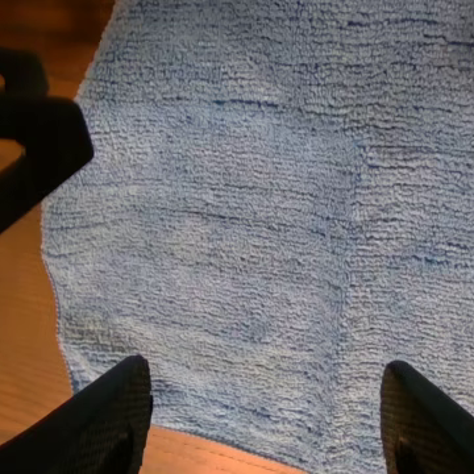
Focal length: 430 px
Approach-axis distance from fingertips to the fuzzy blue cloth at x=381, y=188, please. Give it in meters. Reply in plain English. The along-axis distance from the fingertips to the fuzzy blue cloth at x=381, y=188 works out to 0.093 m.
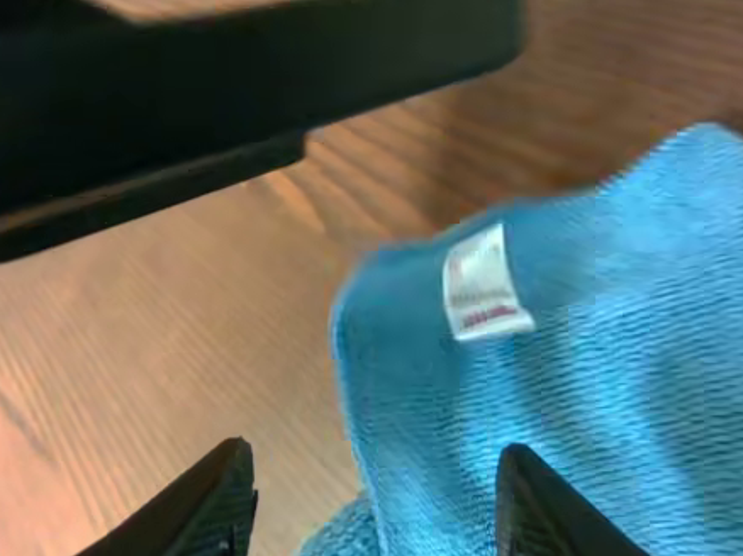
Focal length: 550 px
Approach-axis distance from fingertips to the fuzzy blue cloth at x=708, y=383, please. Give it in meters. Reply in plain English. The along-axis distance from the fingertips to the fuzzy blue cloth at x=708, y=383 works out to 0.055 m.
